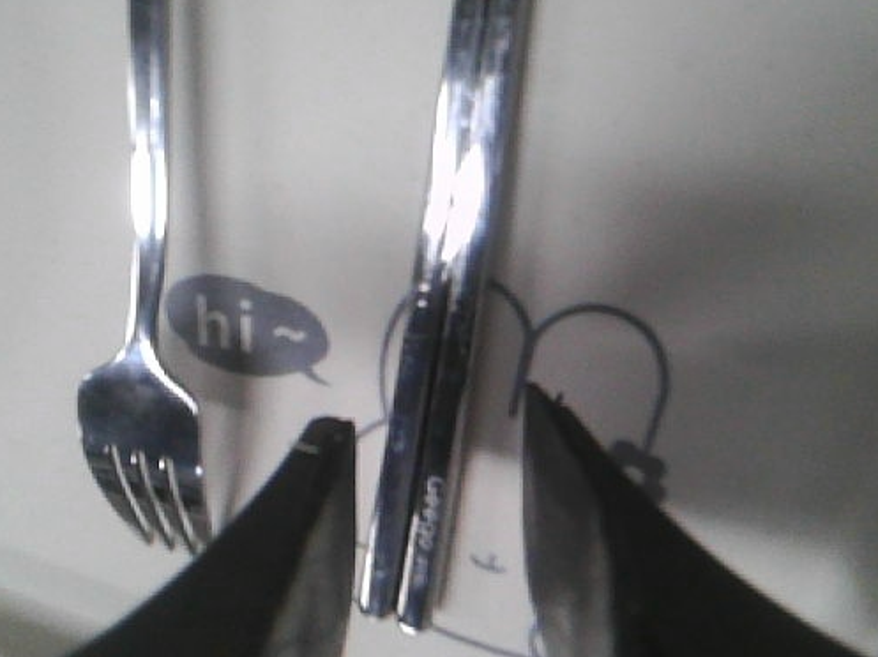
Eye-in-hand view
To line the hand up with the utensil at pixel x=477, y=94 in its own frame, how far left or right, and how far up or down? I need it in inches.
The in-plane displacement from the gripper axis to the utensil at pixel x=477, y=94 amounts to 0.2 inches to the right and 1.8 inches up.

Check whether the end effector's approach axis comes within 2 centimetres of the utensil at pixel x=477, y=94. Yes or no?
No

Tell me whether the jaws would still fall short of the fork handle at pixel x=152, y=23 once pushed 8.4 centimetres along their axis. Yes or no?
No

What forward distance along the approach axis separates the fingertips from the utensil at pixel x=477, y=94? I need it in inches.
The utensil at pixel x=477, y=94: 1.4 inches.

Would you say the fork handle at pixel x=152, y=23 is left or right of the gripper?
That's left.

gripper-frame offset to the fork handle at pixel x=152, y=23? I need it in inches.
Move 1.9 inches to the left, 2.1 inches up and 1.9 inches forward.

